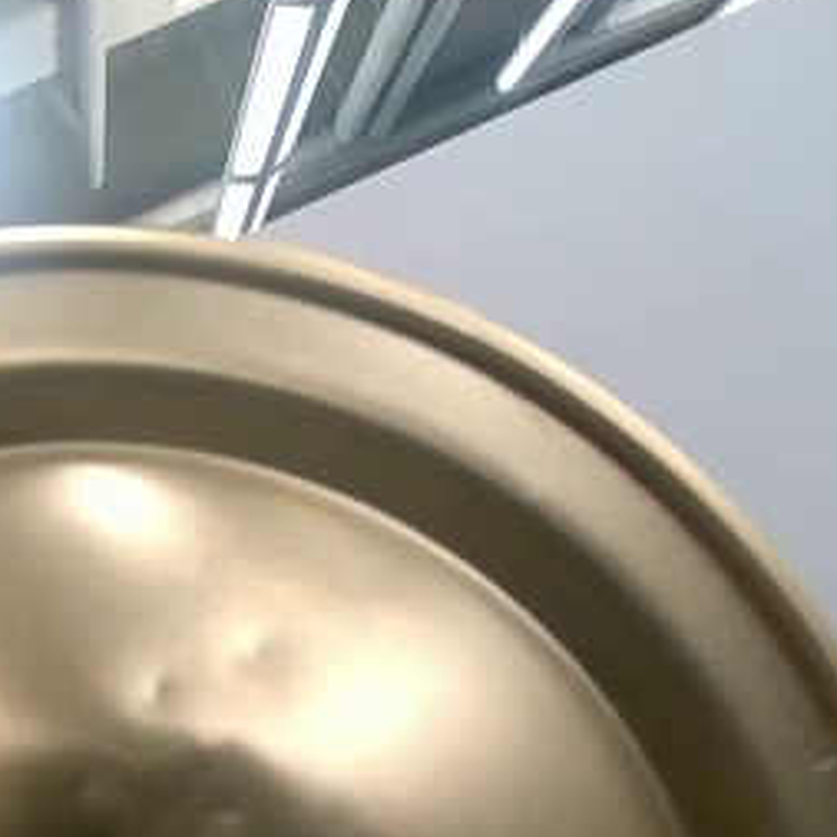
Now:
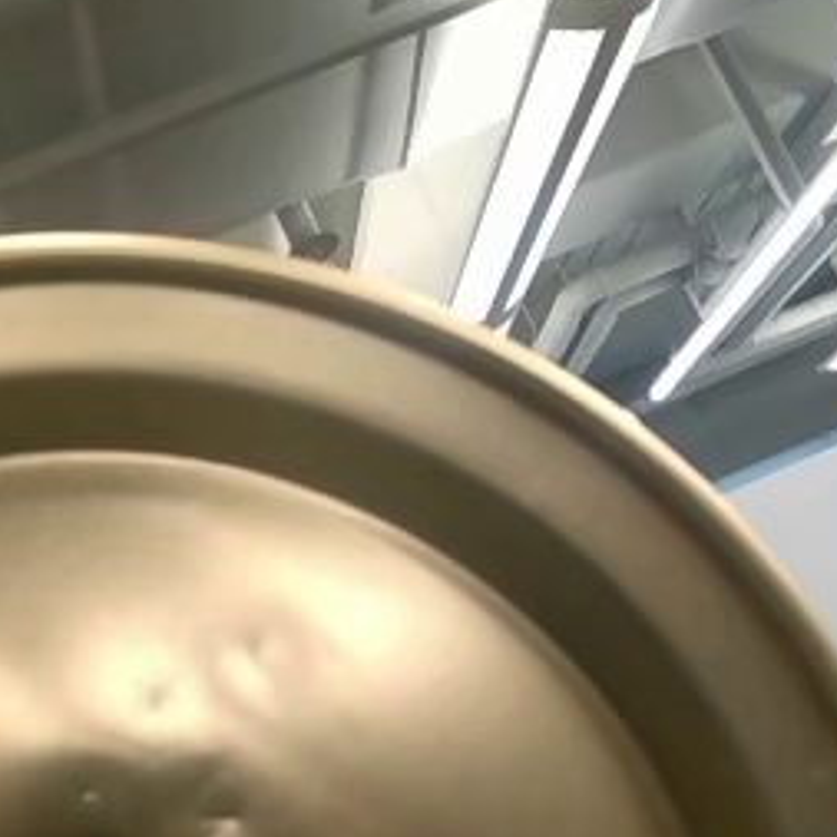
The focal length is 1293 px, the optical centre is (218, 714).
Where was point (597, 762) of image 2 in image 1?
moved
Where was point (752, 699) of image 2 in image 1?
moved
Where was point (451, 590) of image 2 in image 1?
moved
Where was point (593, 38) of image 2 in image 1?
out of view
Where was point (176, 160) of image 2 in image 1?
out of view
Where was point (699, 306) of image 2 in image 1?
out of view
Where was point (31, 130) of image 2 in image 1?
out of view
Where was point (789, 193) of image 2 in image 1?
out of view
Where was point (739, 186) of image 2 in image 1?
out of view
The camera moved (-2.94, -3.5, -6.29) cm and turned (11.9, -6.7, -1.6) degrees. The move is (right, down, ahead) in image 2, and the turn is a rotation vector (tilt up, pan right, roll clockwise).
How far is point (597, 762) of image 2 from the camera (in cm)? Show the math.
Same point in image 1: it moved, so can't triangulate
Depth by eye ≈ 14.4 cm
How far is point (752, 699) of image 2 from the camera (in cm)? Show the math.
Same point in image 1: it moved, so can't triangulate
Depth by eye ≈ 13.8 cm
